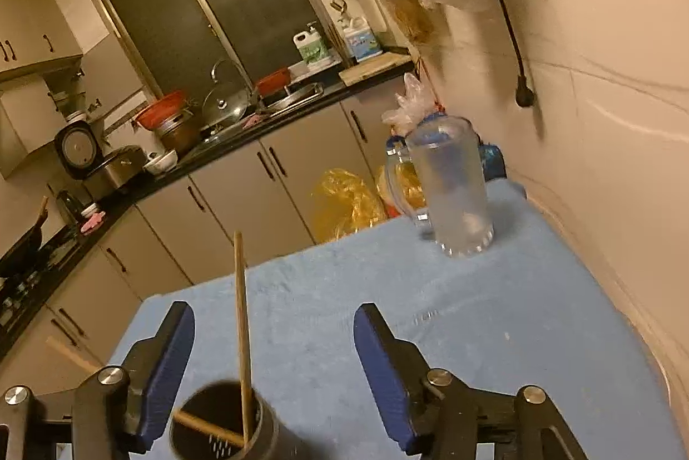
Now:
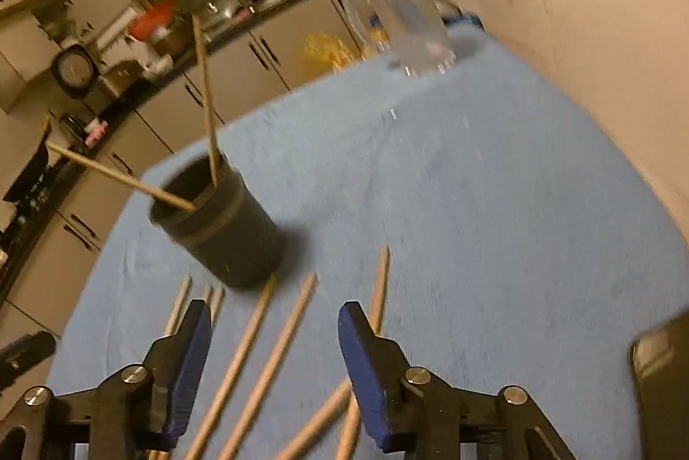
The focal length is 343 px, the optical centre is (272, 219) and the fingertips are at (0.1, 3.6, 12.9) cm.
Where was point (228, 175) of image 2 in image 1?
[262, 421]
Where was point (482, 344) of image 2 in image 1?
out of view
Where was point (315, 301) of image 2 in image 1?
out of view
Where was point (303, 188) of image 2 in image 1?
[329, 394]
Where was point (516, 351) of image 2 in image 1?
out of view
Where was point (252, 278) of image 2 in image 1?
out of view
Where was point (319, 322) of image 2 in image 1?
out of view
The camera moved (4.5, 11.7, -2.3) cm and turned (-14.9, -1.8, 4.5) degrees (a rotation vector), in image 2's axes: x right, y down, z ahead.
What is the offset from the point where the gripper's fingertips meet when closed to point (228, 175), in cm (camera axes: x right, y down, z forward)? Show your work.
Match in image 1: (262, 421)
Lens distortion: too large to triangulate
Depth by eye ≈ 25.8 cm
Right of the camera = (x - centre x) · depth / focal length = (228 - 272) · 25.8 / 343 = -3.3 cm
Down from the camera = (y - centre y) · depth / focal length = (175 - 219) · 25.8 / 343 = -3.3 cm
Offset = (right, down, depth) - fingertips = (-3.3, -3.3, 25.8) - (0.1, 3.6, 12.9) = (-3.4, -6.9, 12.9) cm
Between the fingers? no
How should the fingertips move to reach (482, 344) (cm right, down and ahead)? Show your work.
Match in image 1: out of view, so can't triangulate
Depth by eye ≈ 16.2 cm
Right of the camera ≈ 12.2 cm
Down from the camera ≈ 7.2 cm
Offset = (right, down, depth) - fingertips = (12.2, 7.2, 16.2) - (0.1, 3.6, 12.9) = (12.1, 3.6, 3.3) cm
Between the fingers? no
